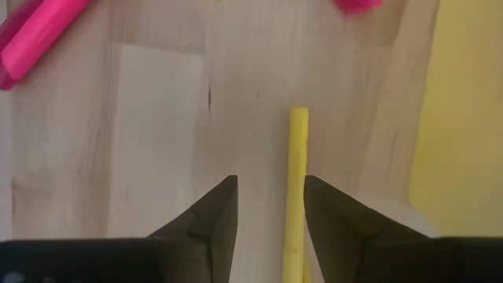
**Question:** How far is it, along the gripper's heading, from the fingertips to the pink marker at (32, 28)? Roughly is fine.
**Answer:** 1in

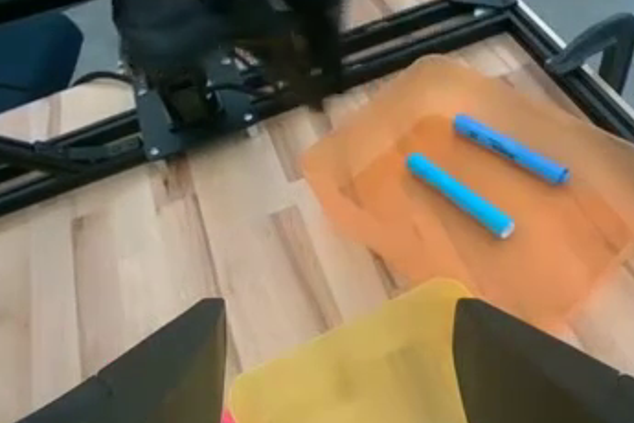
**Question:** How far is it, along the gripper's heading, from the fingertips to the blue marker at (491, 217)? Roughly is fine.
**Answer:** 15in

